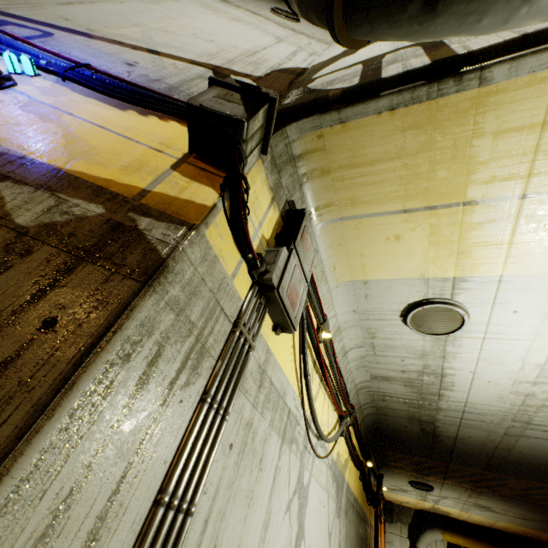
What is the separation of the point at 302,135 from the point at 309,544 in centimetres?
440

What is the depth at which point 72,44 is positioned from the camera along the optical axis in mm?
2643

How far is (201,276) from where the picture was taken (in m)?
1.57

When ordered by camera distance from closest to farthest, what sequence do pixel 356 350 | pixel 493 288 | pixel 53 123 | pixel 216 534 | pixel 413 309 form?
pixel 216 534 < pixel 53 123 < pixel 493 288 < pixel 413 309 < pixel 356 350

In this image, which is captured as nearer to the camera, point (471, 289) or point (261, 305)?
point (261, 305)

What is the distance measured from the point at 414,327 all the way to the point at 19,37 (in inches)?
215

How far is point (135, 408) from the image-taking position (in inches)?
45.1

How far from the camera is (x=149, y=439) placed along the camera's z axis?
1200mm

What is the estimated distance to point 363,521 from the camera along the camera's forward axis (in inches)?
267

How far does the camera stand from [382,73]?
8.26ft

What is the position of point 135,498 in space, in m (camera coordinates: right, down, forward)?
(-0.57, 0.92, 1.13)

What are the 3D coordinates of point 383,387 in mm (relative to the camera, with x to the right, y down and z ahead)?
(2356, 2449, 5914)

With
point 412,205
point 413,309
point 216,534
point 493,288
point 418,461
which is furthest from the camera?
point 418,461

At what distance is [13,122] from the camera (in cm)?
170

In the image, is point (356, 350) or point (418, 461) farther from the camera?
point (418, 461)

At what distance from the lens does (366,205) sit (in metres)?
3.12

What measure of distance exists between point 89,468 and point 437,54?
359cm

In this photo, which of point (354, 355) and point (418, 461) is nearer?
point (354, 355)

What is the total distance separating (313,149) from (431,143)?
108cm

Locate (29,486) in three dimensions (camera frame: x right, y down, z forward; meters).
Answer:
(-0.72, 0.63, 0.81)

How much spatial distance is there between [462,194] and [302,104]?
184 centimetres

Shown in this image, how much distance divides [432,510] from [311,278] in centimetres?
1591

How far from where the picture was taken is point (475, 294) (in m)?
3.57
